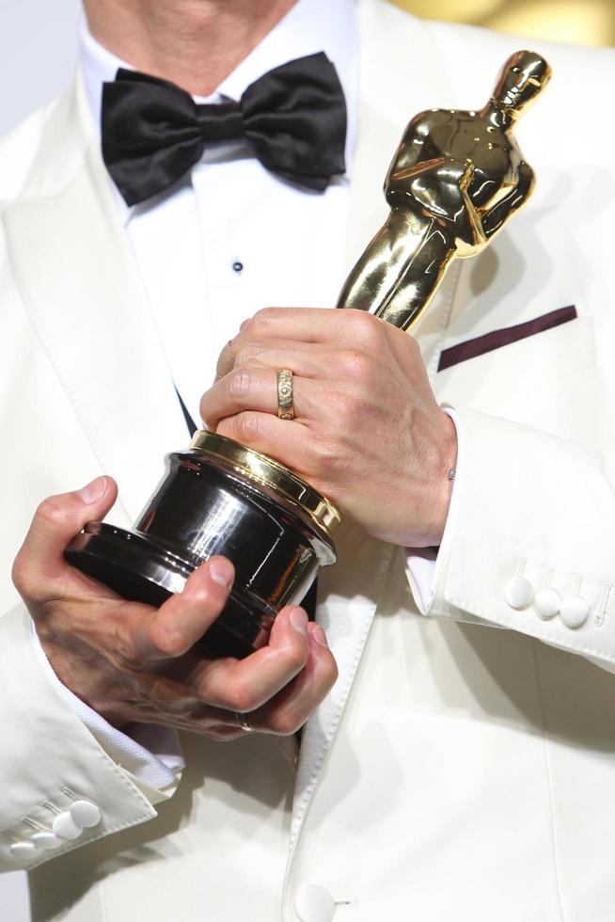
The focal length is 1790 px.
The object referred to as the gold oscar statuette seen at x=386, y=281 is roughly 320 mm long.
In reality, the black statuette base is 121 mm wide.
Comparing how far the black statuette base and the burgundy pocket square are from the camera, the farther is the burgundy pocket square.
